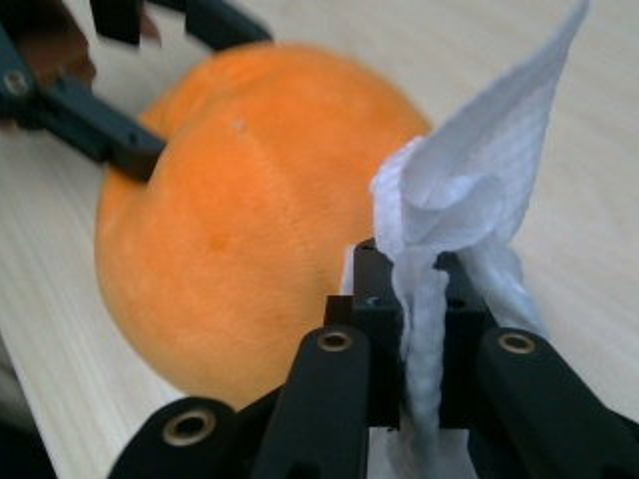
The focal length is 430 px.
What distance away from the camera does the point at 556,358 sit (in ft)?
0.203

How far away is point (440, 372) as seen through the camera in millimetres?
75

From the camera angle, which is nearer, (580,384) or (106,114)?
(580,384)

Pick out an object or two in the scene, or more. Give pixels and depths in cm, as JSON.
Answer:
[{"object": "white wipe", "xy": [454, 210], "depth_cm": 9.1}]

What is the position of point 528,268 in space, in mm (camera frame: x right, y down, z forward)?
(90, 12, 179)

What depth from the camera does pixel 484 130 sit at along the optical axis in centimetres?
8.9

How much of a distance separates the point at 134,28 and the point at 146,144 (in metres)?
0.097

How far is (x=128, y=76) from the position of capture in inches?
11.92

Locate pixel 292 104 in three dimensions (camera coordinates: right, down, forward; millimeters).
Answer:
(-7, -39, 125)

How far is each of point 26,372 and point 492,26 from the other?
313 mm

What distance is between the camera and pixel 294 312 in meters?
0.101

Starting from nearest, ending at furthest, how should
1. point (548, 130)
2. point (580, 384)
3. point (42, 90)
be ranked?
point (580, 384) < point (42, 90) < point (548, 130)

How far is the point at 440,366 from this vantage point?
7.5 centimetres

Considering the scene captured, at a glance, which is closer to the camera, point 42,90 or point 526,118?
point 526,118

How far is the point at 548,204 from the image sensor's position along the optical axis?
0.193 metres

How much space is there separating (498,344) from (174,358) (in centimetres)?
7.9

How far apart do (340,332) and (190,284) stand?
6.4cm

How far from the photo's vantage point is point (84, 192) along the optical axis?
0.826 ft
